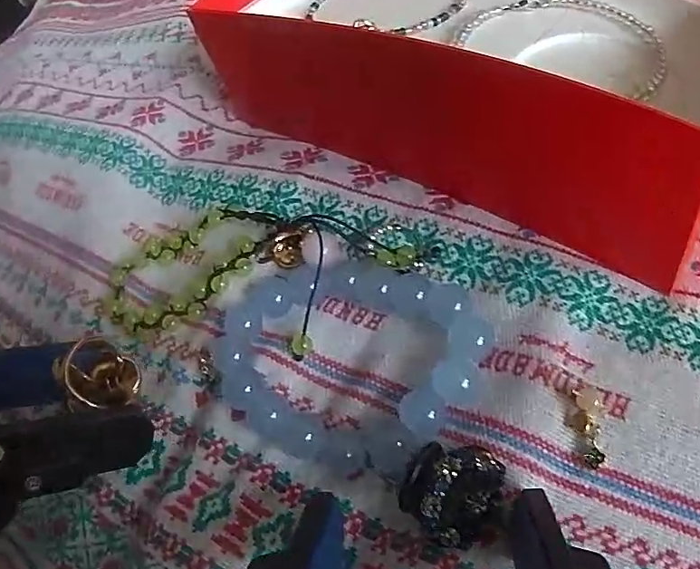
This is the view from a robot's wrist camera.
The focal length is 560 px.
<question>what is distance of the spot at pixel (574, 490) to the camera
In cm, please. Number only.</question>
<answer>11.1</answer>
<question>what is distance of the spot at pixel (37, 390) to the camera
In cm, please. Number only.</question>
<answer>15.1</answer>
<question>what is distance of the spot at pixel (513, 265) to the camera
In cm, please. Number only.</question>
<answer>14.7</answer>
<question>what is distance of the spot at pixel (109, 336) to the camera
In cm, please. Number only.</question>
<answer>17.7</answer>
<question>what is distance of the spot at pixel (484, 425) to the camera
In cm, please. Number only.</question>
<answer>12.6</answer>
<question>what is distance of the spot at pixel (21, 376) to the camera
In cm, please. Number only.</question>
<answer>14.6</answer>
